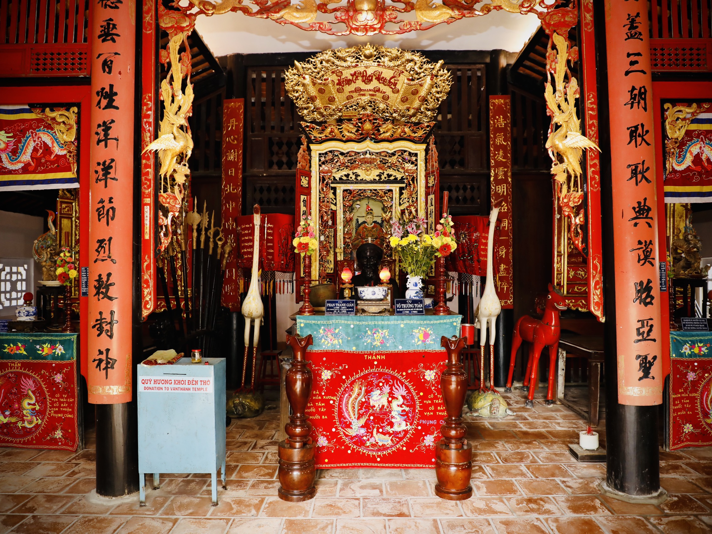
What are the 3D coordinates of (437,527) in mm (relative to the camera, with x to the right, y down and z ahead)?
(478, 1516, 2590)

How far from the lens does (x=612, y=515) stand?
2689 mm

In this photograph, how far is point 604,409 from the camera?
4.87m

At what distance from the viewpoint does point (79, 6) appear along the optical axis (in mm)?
3248

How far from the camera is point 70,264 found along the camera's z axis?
4828mm

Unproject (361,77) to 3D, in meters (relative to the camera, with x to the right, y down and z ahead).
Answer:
(0.06, -2.25, 5.29)

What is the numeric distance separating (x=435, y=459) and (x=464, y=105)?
448cm

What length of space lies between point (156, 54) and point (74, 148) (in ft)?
3.03

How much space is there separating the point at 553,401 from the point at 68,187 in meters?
5.14

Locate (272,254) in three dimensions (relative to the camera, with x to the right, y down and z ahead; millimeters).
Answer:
(-963, -142, 5165)

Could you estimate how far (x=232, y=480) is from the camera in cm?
320

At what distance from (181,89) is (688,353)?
452 cm

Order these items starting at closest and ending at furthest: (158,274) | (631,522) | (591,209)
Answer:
(631,522) → (591,209) → (158,274)

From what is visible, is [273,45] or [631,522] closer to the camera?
[631,522]

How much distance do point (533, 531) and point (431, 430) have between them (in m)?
0.91

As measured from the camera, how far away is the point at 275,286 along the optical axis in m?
5.49

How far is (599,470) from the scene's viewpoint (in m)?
3.29

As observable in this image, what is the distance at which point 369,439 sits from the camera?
3.27 m

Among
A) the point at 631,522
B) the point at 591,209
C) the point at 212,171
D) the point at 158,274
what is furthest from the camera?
the point at 212,171

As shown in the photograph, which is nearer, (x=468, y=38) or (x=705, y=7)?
(x=705, y=7)

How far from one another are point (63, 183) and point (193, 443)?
2.14 m

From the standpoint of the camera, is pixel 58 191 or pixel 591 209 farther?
pixel 58 191

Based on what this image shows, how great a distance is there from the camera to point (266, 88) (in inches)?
235
